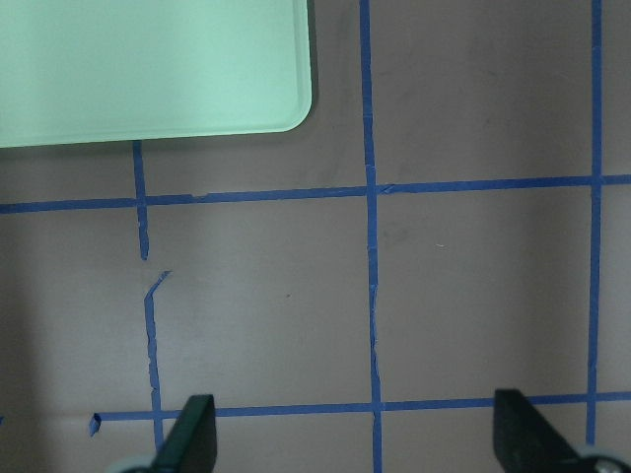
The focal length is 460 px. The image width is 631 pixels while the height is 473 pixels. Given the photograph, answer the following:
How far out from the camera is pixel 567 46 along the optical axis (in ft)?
1.543

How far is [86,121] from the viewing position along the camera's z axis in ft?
1.576

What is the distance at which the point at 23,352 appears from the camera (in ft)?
1.685

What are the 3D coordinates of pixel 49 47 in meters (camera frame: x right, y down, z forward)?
(-0.276, -0.197, 0.471)

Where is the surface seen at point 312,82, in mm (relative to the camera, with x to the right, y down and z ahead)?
(-5, -161, 475)

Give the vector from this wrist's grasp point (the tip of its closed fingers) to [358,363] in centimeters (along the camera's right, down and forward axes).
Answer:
(3.4, 8.2, 35.1)

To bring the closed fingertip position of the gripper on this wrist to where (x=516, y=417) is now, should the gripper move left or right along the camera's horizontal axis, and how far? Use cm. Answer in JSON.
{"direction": "right", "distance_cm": 4.4}

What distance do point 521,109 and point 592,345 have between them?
0.272 m

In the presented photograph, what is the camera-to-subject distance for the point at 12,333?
51.1 cm

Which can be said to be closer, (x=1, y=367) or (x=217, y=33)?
(x=217, y=33)

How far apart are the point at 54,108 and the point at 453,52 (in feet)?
1.376

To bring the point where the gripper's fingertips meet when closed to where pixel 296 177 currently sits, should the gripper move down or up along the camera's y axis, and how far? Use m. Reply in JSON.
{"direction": "up", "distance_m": 0.122}

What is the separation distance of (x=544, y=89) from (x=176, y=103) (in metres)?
0.383

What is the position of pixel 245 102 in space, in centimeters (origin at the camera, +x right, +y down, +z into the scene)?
(-7.4, -14.1, 47.8)

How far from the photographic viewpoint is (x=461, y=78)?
47.5 cm

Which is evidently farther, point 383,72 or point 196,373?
point 196,373

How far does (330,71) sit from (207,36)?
0.131 m

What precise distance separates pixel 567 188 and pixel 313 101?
286 mm

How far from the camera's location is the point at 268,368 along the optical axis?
51.3cm

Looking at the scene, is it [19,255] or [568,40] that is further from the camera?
[19,255]

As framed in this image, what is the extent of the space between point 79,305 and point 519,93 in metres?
0.526

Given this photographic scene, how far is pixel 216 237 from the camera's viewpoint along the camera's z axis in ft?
1.629

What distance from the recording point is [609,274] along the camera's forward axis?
49.8 centimetres

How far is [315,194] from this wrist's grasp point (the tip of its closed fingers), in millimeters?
346

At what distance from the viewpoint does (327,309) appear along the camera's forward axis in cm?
50.5
